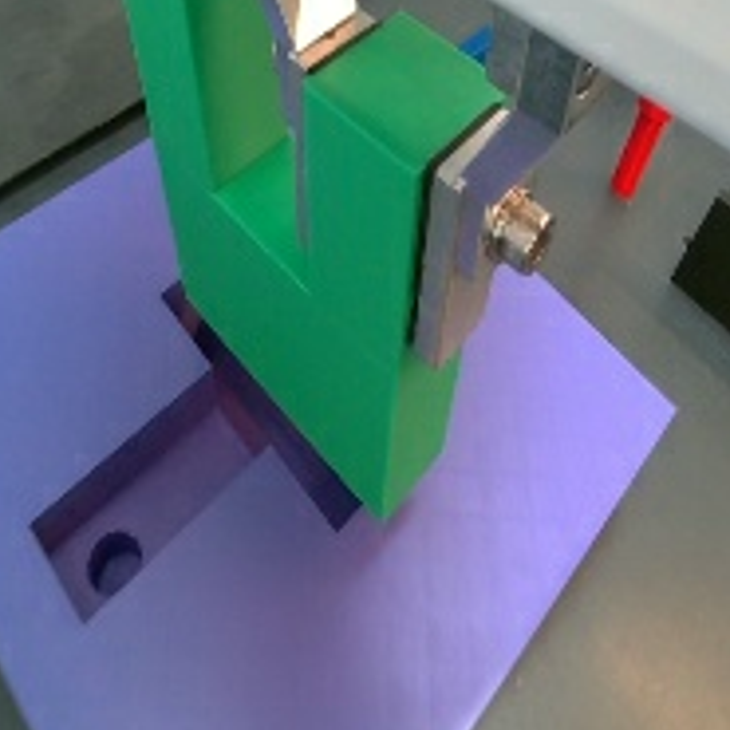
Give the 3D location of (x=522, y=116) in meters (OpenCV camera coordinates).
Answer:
(0.026, -0.031, 0.105)

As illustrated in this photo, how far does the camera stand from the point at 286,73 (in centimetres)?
13.3

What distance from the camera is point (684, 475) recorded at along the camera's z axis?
0.303m

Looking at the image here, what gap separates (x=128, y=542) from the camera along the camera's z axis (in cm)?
22.4

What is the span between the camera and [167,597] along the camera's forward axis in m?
0.192

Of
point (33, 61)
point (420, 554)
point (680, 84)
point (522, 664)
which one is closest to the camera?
point (680, 84)

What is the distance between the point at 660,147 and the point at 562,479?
271 millimetres

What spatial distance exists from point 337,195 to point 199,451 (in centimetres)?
13.3

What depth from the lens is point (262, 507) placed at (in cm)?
21.0

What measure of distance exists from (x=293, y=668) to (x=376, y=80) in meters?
0.130

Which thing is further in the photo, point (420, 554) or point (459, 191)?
point (420, 554)

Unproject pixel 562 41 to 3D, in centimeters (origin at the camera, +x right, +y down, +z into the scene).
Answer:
(2.3, -2.9, 7.5)

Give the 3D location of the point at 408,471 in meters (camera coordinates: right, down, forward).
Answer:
(0.013, 0.024, 0.185)

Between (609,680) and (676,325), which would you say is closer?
(609,680)

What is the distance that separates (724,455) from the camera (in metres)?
0.311

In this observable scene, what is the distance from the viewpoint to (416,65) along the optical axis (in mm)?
130

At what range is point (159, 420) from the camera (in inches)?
8.85

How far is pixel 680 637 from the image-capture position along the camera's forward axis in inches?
10.39

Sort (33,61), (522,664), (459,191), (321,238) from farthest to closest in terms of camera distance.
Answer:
(33,61), (522,664), (321,238), (459,191)

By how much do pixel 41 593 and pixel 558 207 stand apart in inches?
12.58

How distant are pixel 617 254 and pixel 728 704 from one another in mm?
193

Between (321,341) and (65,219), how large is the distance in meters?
0.153

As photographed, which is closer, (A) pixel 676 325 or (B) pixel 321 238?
(B) pixel 321 238
